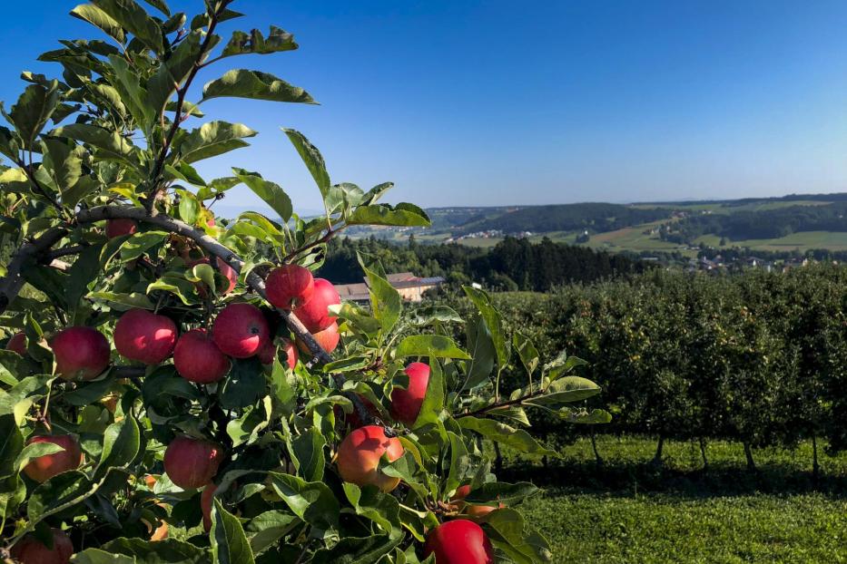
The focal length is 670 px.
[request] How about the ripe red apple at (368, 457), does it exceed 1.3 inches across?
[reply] Yes
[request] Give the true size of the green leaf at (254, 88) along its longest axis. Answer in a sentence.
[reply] The physical length of the green leaf at (254, 88) comes to roughly 4.4 inches.
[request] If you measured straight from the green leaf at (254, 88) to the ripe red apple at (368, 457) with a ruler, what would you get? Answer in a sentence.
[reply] Between the green leaf at (254, 88) and the ripe red apple at (368, 457), the distance is 16.1 inches.
